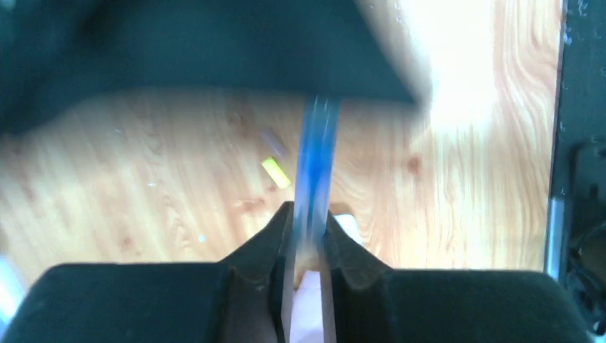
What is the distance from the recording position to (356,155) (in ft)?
0.977

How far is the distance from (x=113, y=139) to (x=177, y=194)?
0.094 meters

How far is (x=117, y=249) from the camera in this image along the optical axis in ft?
1.375

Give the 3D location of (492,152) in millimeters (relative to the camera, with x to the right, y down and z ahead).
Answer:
(163, -20, 270)

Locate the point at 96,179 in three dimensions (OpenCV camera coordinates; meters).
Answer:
(-0.262, 0.005, 0.377)

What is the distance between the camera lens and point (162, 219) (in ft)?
1.256

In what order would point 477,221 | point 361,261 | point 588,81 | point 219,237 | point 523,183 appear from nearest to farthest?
1. point 361,261
2. point 588,81
3. point 523,183
4. point 477,221
5. point 219,237

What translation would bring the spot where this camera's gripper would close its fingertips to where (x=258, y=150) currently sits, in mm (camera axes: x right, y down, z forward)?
(-51, -43, 168)

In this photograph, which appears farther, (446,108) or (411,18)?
(446,108)

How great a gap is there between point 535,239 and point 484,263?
0.172 ft

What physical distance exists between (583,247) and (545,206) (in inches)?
2.34

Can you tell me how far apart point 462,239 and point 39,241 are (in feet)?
1.840

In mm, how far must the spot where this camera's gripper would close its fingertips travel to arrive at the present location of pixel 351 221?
170

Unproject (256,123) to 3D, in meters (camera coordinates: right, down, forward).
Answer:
(-0.051, -0.050, 0.305)

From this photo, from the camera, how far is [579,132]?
9.82 inches

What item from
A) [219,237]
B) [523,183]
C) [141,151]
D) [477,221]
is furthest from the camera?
[219,237]

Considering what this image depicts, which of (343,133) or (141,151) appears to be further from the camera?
(141,151)

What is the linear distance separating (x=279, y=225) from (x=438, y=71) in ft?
0.689

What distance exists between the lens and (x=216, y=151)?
1.075ft

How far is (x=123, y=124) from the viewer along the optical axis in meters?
0.337

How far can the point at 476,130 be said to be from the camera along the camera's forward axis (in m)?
0.266

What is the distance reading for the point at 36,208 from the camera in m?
0.418

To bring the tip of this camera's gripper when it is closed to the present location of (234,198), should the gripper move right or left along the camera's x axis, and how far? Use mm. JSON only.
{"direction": "left", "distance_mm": 82}

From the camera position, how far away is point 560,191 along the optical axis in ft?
0.888

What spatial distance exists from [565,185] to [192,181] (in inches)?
14.45

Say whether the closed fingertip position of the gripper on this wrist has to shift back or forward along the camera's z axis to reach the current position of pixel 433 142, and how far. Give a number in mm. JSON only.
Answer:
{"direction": "forward", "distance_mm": 129}

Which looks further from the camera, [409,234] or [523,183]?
[409,234]
